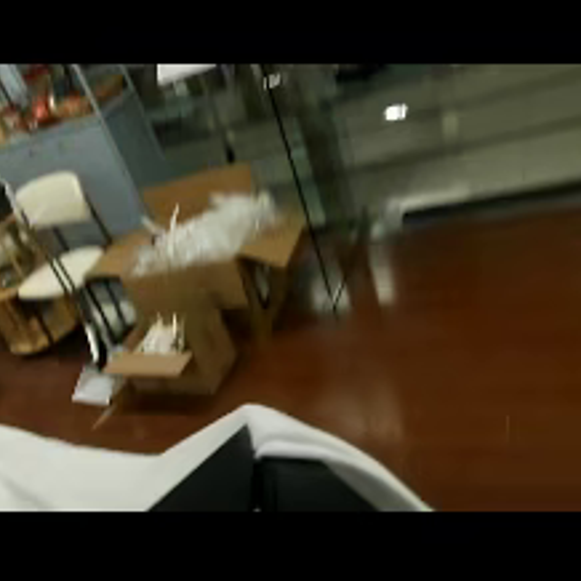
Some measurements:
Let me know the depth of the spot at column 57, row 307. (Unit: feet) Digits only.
7.3
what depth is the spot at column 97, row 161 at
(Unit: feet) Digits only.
7.5
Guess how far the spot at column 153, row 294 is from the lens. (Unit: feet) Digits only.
6.9
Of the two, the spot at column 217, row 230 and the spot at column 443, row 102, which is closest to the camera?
spot at column 217, row 230
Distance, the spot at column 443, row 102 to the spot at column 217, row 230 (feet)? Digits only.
4.3
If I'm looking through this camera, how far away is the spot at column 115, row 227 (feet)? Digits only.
7.9
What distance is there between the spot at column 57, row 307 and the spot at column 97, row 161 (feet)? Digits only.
1.9
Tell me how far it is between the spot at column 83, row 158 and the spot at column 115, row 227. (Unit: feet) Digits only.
1.0
